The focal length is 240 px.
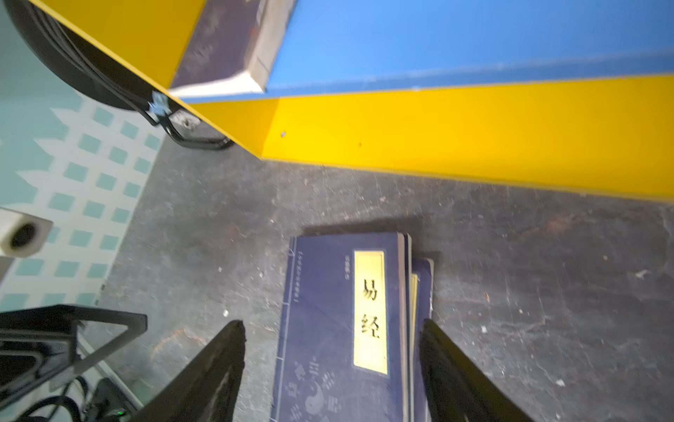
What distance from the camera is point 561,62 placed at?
0.111m

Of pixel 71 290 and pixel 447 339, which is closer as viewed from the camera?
pixel 447 339

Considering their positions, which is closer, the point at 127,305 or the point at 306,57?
the point at 306,57

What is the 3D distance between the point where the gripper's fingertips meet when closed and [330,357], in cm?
15.4

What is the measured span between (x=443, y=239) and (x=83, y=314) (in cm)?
35.9

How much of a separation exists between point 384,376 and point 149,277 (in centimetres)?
43.0

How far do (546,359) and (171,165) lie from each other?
618 millimetres

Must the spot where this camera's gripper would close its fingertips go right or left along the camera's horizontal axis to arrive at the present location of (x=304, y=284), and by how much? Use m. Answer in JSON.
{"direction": "left", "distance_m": 0.031}

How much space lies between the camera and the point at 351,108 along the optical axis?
319mm

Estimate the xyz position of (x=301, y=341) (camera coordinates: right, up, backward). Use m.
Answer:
(-0.031, -0.132, -0.244)

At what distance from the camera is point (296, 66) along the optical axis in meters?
0.182

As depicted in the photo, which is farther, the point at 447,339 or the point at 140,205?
the point at 140,205

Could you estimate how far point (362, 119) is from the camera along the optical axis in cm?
30.6

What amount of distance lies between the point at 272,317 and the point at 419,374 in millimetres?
175

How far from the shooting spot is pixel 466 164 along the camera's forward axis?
0.785ft

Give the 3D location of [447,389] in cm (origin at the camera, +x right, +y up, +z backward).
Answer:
(3.5, -5.2, -7.2)

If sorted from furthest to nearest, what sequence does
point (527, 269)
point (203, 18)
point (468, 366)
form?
point (203, 18), point (527, 269), point (468, 366)

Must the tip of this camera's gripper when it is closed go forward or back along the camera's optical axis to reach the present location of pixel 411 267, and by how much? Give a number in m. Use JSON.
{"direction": "forward", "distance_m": 0.123}

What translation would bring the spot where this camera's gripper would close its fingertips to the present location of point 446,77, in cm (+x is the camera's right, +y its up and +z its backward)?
(6.6, 11.9, -4.1)

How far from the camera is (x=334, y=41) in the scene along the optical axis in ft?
0.566

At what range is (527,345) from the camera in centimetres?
18.8

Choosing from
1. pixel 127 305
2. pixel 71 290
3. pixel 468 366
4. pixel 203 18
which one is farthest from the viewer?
pixel 71 290

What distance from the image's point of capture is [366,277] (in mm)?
225

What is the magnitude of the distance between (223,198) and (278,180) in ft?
0.363

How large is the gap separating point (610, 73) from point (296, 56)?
0.597 ft

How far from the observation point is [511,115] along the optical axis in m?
0.232

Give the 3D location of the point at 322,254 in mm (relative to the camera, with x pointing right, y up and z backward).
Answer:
(-9, -50, -258)
